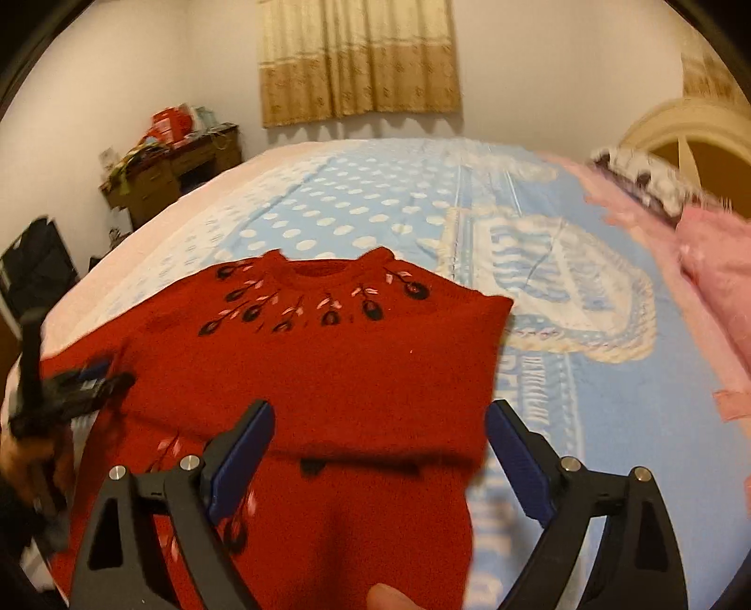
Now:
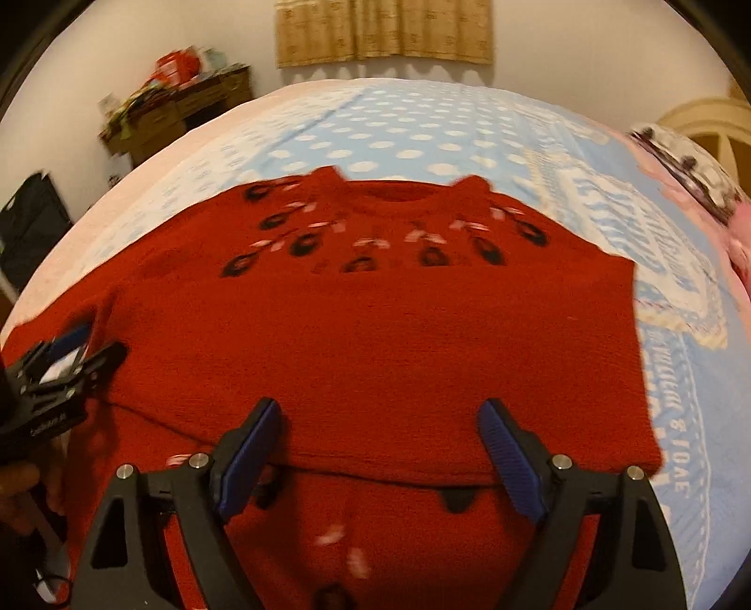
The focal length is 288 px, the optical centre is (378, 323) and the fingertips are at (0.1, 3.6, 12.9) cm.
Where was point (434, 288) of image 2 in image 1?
[323, 341]
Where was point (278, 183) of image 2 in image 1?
[240, 264]
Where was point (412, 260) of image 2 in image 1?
[316, 322]
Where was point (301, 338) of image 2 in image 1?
[242, 374]
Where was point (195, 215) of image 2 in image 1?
[183, 287]
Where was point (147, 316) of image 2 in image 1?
[149, 359]
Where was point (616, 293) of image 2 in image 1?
[478, 330]
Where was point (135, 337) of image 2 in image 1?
[141, 371]
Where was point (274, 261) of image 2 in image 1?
[231, 325]
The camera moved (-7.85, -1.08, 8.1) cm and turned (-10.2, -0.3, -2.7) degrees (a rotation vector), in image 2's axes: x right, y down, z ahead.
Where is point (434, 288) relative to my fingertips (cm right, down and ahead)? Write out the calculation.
Same point in image 1: (323, 341)
Lens distortion: small
Corrected for the turn = (323, 341) rotated by (10.2, 0.3, 2.7) degrees = (325, 287)
Shift in x = 325 − 434 = -109 px
Pixels from centre = 325 − 378 = -53 px
Depth = (focal length × move right − pixels from centre × move ahead) / shift = (288 × (-7.85) − (-53) × 8.1) / (-109) = (-2260.8 − (-429.3)) / (-109) = -1831.5 / (-109) = 16.8 cm
Right of the camera = (x − centre x) × depth / focal length = (434 − 378) × 16.8 / 288 = 3.3 cm
Down from the camera = (y − centre y) × depth / focal length = (288 − 323) × 16.8 / 288 = -2.0 cm
From the fingertips = (right, down, depth) − fingertips = (3.3, -2.0, 16.8) − (0.1, 3.6, 12.9) = (3.2, -5.6, 3.9) cm
Between the fingers? no
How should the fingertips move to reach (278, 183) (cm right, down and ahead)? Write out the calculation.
Same point in image 1: (240, 264)
Lens distortion: too large to triangulate
Estimated depth ≈ 24.3 cm
Right of the camera ≈ -9.7 cm
Down from the camera ≈ -13.6 cm
From the fingertips = (right, down, depth) − fingertips = (-9.7, -13.6, 24.3) − (0.1, 3.6, 12.9) = (-9.8, -17.2, 11.4) cm
Between the fingers? no
